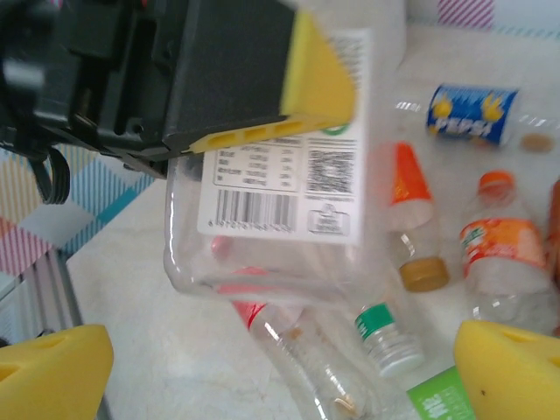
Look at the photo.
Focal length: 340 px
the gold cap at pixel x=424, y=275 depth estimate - 0.291m
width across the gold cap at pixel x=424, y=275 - 0.037m
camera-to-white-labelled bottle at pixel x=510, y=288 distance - 0.249m
